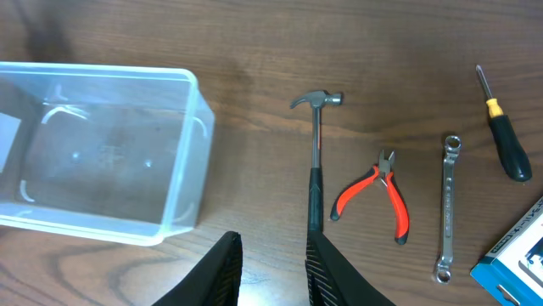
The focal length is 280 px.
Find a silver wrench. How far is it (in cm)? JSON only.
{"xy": [453, 144], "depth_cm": 32.8}
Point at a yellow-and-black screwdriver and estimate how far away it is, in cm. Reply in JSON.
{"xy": [513, 157], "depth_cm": 30.3}
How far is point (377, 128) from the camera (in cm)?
35.0
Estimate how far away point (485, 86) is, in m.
0.342
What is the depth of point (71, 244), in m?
0.370
